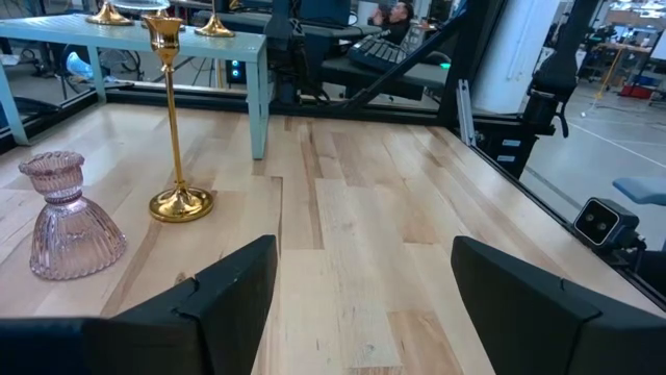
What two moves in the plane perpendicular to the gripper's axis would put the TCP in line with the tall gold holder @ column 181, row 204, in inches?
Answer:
left 6.6 in / down 3.0 in
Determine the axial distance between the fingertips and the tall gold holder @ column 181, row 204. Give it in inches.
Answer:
8.7 in
